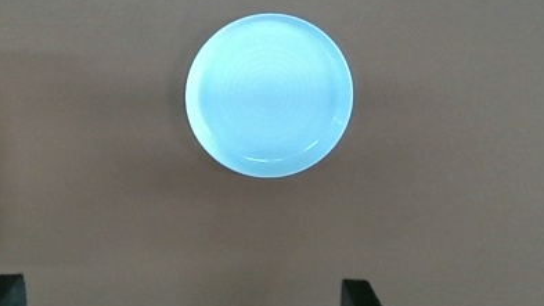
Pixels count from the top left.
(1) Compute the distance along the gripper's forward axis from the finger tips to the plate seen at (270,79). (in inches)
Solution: 17.4 in.
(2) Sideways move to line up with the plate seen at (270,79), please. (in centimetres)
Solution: 6.8 cm right.
